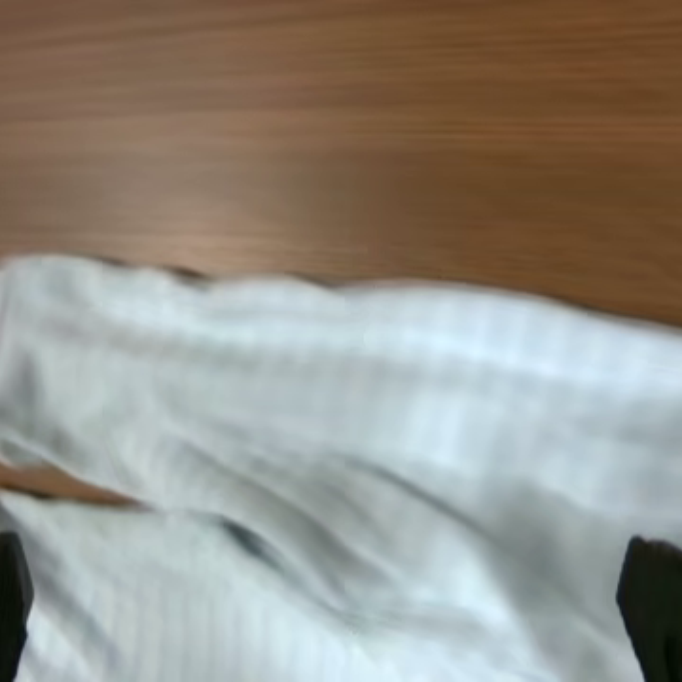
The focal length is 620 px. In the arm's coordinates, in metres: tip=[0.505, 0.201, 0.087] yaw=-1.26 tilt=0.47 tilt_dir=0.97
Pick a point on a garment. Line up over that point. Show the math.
Garment: pixel (402, 448)
Where the gripper would land: (432, 438)
Offset right in the image ~ -0.009 m
Offset up in the image ~ -0.005 m
Image right, in the arm's axes = (cos(yaw), sin(yaw)) = (cos(-1.26), sin(-1.26)) = (0.306, -0.952)
Image up, in the arm's axes = (-sin(yaw), cos(yaw)) = (0.952, 0.306)
Move = offset right * image right + offset up * image up = -0.009 * (0.306, -0.952) + (-0.005) * (0.952, 0.306) = (-0.008, 0.007) m
New position = tip + move = (0.505, 0.201) + (-0.008, 0.007) = (0.497, 0.208) m
Distance to move = sqrt((-0.008)**2 + 0.007**2) = 0.011 m
Lined up already (within 0.02 m)? 0.011 < 0.02, so yes
